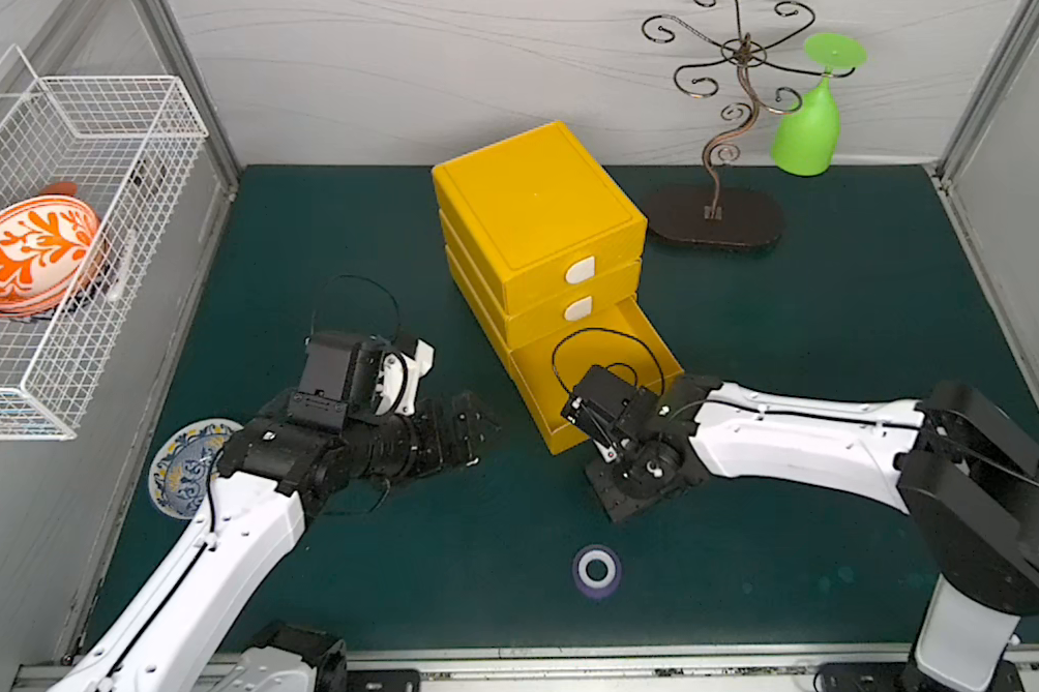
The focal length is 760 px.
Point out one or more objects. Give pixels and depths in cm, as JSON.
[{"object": "bronze scrollwork cup stand", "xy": [707, 216], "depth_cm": 115.8}, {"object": "green plastic wine glass", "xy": [804, 140], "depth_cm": 97.6}]
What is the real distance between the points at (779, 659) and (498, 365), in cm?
46.7
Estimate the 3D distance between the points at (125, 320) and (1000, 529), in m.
0.70
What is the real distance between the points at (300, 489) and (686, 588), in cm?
47.3
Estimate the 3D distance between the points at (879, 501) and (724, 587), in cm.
36.7
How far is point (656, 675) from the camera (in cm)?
78.1
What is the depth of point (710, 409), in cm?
62.4
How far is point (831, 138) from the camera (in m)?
0.99
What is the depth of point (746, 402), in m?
0.60
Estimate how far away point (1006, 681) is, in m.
0.77
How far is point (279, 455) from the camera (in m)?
0.56
